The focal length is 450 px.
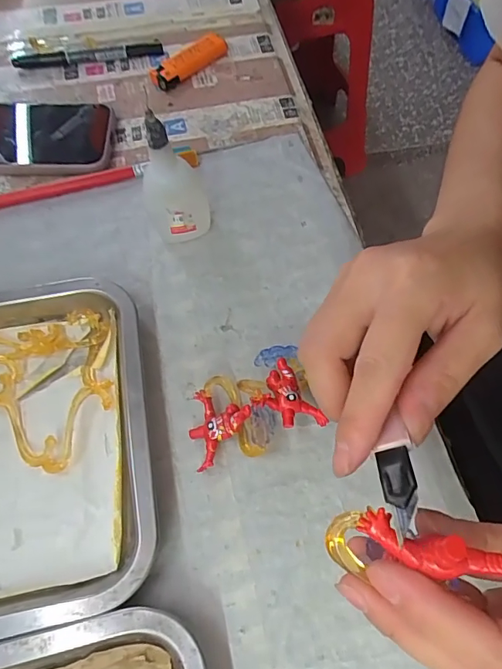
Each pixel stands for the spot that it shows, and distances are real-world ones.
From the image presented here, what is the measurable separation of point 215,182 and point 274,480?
252mm

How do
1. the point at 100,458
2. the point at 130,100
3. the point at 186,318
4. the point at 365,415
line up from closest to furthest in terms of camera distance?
the point at 365,415, the point at 100,458, the point at 186,318, the point at 130,100

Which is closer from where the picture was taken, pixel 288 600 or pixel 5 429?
pixel 288 600

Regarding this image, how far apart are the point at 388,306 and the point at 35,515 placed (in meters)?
0.243

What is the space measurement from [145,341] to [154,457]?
0.084 meters

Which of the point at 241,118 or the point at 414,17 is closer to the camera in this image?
the point at 241,118

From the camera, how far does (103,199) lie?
0.398 meters

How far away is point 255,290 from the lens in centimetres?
34.4

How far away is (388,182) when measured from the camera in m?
1.421

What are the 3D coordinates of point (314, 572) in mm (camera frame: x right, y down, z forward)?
(36, 136, 249)

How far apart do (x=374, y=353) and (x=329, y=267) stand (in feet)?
0.662

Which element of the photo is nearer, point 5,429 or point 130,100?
point 5,429

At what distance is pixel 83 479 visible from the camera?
0.933ft

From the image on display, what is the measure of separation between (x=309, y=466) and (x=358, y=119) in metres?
1.325

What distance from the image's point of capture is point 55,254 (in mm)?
374

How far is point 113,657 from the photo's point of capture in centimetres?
23.5

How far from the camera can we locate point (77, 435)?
0.957 ft

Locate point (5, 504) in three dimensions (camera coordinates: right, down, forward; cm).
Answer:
(-14.7, 10.4, 28.2)

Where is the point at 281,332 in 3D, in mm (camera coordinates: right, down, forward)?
(22, 0, 326)

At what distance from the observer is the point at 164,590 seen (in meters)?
0.252

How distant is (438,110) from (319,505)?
1.775m

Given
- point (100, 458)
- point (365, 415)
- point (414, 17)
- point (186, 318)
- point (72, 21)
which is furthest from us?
point (414, 17)

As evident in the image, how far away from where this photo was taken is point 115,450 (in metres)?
0.287
